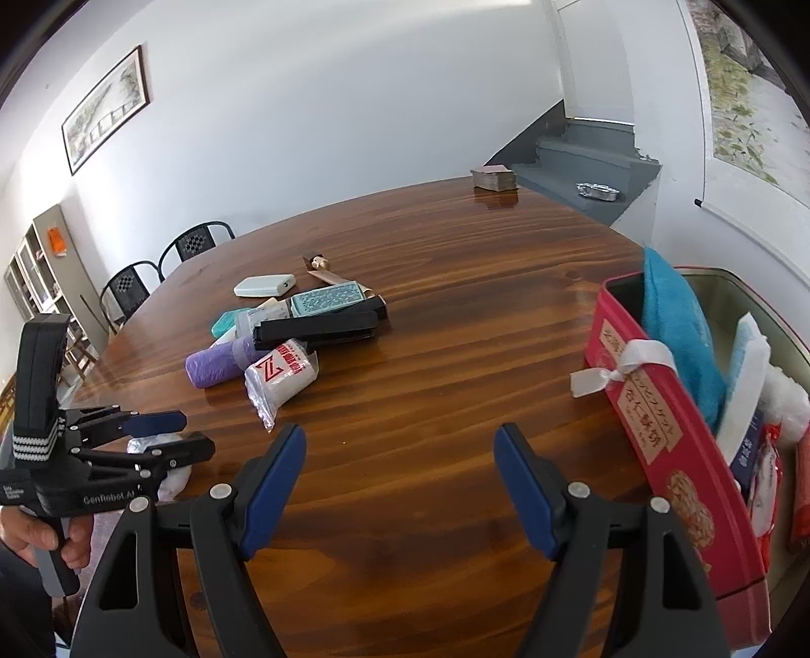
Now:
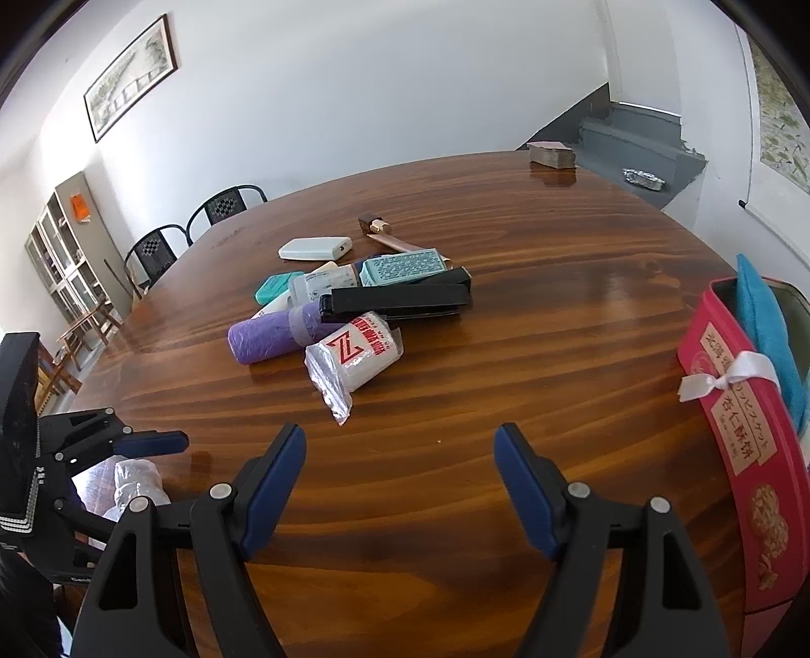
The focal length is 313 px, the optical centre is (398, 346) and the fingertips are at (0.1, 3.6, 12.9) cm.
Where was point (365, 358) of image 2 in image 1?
[285, 377]
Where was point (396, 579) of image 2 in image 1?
[305, 555]
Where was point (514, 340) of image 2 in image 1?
[421, 355]
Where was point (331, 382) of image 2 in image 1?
[261, 399]
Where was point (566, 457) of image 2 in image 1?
[455, 453]
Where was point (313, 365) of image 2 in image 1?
[250, 386]
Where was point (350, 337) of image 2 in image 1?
[273, 360]
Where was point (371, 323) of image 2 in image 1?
[290, 348]
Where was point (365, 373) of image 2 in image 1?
[287, 390]
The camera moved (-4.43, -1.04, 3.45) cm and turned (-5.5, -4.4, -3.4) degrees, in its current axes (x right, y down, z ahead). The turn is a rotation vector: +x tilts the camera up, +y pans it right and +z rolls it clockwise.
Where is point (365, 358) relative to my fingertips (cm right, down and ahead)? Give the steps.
Match in image 1: (285, 377)
Lens distortion: too large to triangulate
Depth by eye ~ 18.2 cm
Right of the camera = (x - centre x) * depth / focal length = (365 - 398) * 18.2 / 313 = -1.9 cm
Down from the camera = (y - centre y) * depth / focal length = (358 - 346) * 18.2 / 313 = 0.7 cm
From the fingertips = (right, down, depth) - fingertips = (-1.9, 0.7, 18.2) - (0.1, 3.6, 12.9) = (-2.0, -2.9, 5.3) cm
Between the fingers? no
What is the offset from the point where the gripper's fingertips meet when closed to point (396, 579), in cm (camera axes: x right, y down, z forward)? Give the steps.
Match in image 1: (305, 555)
Lens distortion: noticeable, but triangulation still works here
Without the rotation = (305, 555) rotated by (5.5, 4.4, 3.4) degrees = (325, 506)
Parallax in y = 506 - 579 = -73 px
Pixels from centre = 506 - 346 = 160 px
Depth = (focal length * move down - pixels from centre * move ahead) / parallax = (313 * (-1.04) - 160 * 3.45) / (-73) = (-325.52 - 552) / (-73) = -877.52 / (-73) = 12.0 cm
Right of the camera ~ -0.1 cm
Down from the camera ~ 11.3 cm
From the fingertips = (right, down, depth) - fingertips = (-0.1, 11.3, 12.0) - (0.1, 3.6, 12.9) = (-0.2, 7.7, -0.9) cm
Between the fingers? no
